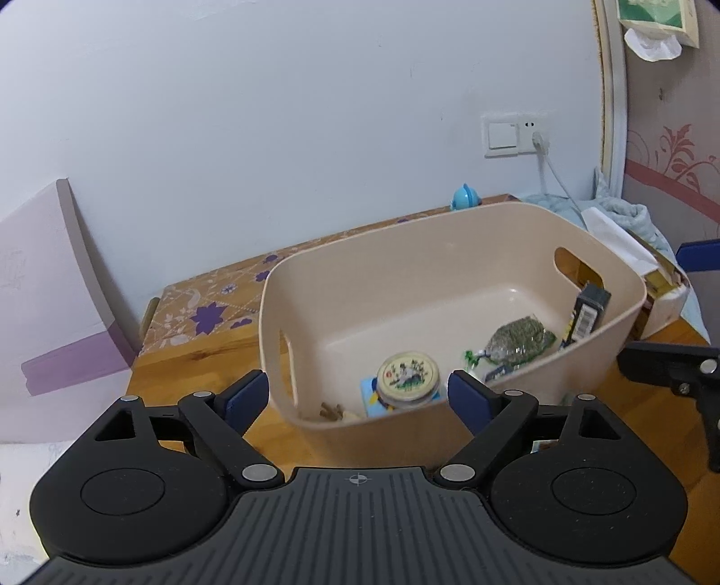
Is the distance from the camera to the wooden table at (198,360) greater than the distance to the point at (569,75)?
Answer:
no
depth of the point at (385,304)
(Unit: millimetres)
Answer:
374mm
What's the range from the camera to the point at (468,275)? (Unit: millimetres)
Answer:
376mm
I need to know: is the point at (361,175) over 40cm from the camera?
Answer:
yes
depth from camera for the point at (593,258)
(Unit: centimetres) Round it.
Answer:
26cm
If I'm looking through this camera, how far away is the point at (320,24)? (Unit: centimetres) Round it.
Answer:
41cm
